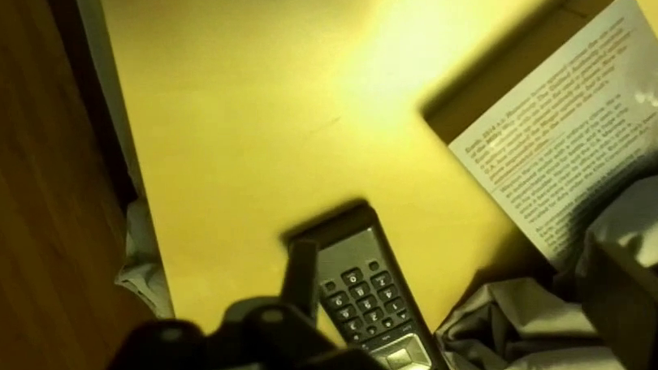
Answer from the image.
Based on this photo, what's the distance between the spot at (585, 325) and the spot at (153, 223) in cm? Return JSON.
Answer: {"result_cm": 23.0}
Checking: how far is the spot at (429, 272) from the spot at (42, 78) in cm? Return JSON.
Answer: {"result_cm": 119.2}
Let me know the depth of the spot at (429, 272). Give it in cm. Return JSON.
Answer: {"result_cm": 35.5}
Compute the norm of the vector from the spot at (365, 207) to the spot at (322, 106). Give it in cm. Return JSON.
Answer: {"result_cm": 6.2}
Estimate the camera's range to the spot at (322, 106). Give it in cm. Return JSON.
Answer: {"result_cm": 29.9}
